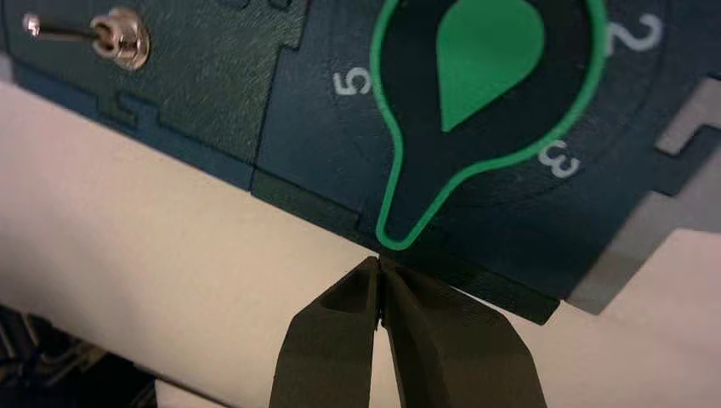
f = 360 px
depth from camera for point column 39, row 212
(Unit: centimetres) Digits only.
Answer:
28.8
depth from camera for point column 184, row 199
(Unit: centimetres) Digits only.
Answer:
23.9
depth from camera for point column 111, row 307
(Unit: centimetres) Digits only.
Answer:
30.7
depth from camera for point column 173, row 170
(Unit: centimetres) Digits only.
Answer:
23.3
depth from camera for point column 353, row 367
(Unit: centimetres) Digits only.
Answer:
7.0
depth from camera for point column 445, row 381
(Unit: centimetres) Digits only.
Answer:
6.9
